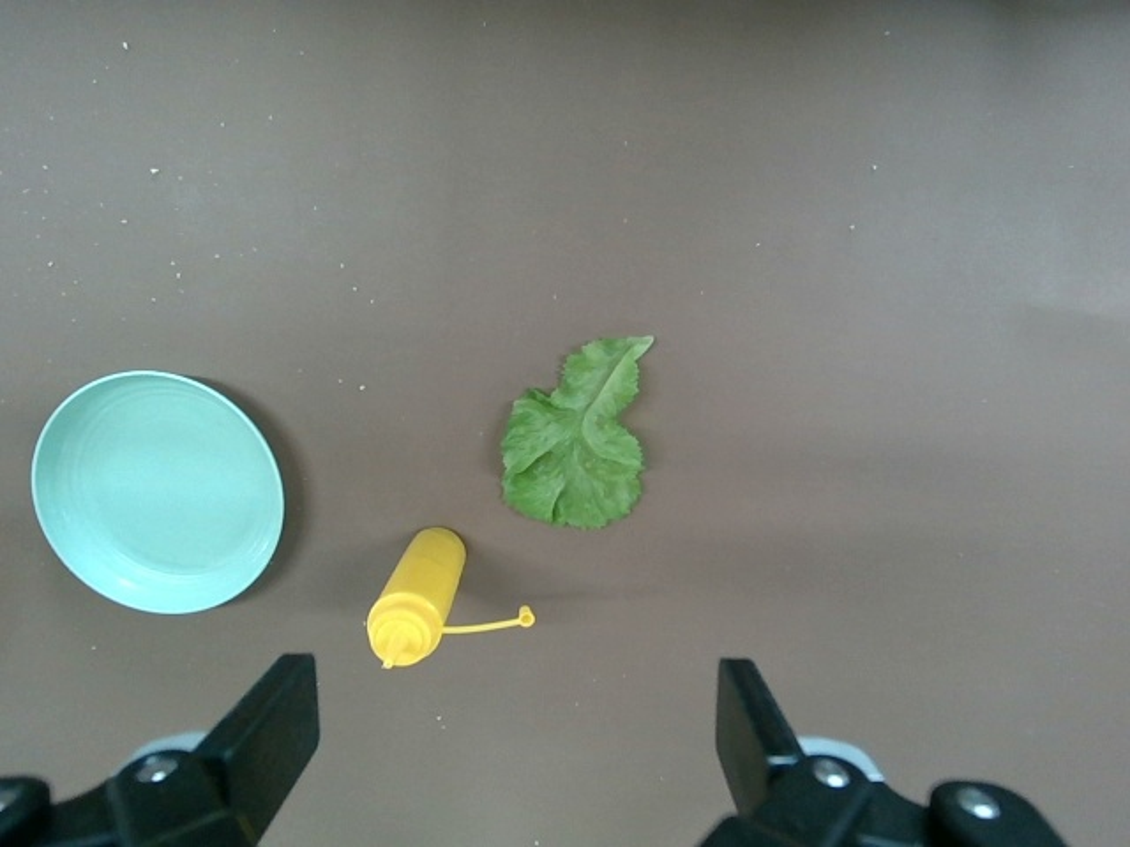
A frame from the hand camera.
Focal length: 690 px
Along its longest axis, the green lettuce leaf measures fourteen centimetres.
The green lettuce leaf sits fifty-four centimetres from the camera.
The green lettuce leaf is approximately ten centimetres in width.
Comparing the mint-green plate and the yellow squeeze bottle, the smaller distance from the camera belongs to the yellow squeeze bottle.
